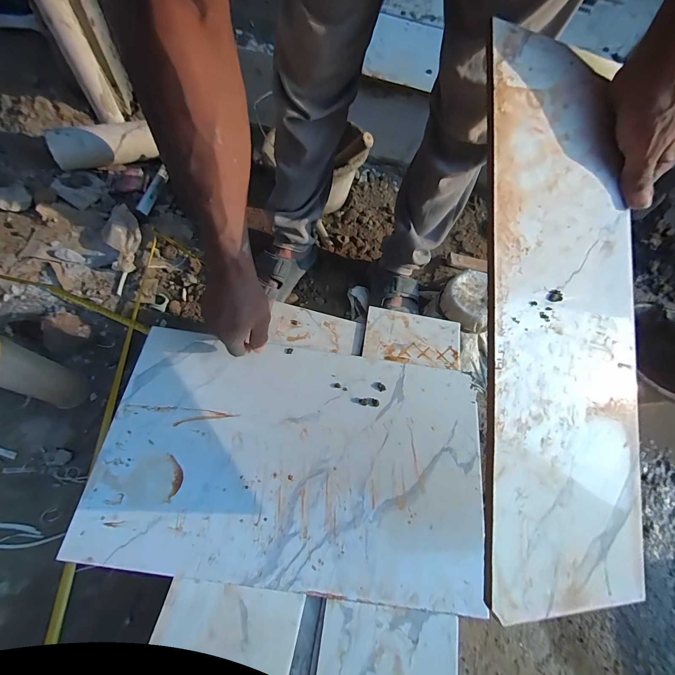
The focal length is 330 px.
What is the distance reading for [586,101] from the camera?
1.007ft

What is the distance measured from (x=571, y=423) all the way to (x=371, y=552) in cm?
27.2

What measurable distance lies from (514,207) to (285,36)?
0.410m

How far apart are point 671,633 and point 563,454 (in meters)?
0.705

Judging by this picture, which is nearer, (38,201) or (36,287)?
(36,287)

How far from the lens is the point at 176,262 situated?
79.6cm

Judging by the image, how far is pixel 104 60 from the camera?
0.793 metres

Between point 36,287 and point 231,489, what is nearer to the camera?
point 231,489

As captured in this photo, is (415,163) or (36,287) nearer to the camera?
(415,163)

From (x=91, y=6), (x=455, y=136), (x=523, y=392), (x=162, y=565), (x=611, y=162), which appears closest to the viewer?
(x=523, y=392)

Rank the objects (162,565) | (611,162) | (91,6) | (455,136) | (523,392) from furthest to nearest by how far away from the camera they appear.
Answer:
(91,6)
(455,136)
(162,565)
(611,162)
(523,392)

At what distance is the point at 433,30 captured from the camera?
90.8cm

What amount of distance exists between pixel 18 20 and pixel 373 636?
60.31 inches

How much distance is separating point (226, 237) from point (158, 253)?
0.563 m

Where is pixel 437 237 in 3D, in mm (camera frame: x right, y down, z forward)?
(199, -200, 664)

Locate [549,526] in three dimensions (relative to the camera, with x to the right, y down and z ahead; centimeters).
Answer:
(16.7, 14.9, 26.2)

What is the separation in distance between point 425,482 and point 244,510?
0.232 m

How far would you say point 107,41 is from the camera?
77.4cm

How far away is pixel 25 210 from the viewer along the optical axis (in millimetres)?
812

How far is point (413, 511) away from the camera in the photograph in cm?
42.3

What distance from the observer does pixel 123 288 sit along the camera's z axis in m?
0.746

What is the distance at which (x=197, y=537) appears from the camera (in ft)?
1.294

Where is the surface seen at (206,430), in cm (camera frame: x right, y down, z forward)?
(-17.5, 12.4, 44.4)
